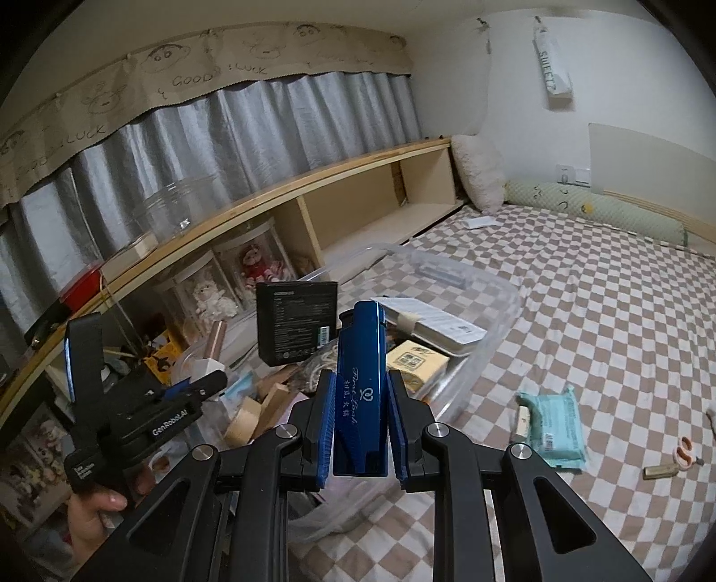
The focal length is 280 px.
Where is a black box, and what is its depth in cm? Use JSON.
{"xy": [296, 325], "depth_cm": 33.1}
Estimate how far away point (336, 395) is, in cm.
10.8
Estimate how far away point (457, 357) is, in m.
0.275
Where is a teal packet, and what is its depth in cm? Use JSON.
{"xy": [555, 421], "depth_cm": 28.9}
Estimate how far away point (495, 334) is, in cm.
25.6
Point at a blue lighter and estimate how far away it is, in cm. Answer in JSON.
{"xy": [360, 385], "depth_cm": 10.8}
